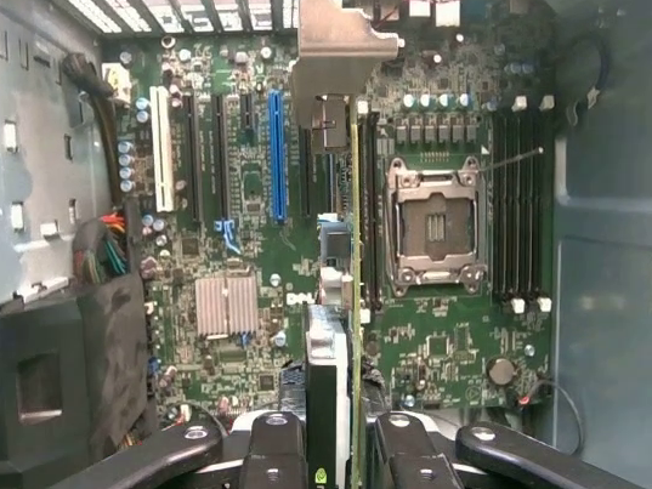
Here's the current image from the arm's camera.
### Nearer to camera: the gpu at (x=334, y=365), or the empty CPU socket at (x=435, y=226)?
The gpu.

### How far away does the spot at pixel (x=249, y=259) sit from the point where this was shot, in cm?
35.3 centimetres.

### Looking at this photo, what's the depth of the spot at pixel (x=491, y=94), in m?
0.354 metres.

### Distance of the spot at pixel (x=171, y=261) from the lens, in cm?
34.9 centimetres.

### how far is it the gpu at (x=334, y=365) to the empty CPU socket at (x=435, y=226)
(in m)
0.252 metres.

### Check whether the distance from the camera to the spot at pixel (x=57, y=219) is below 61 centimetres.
Yes.

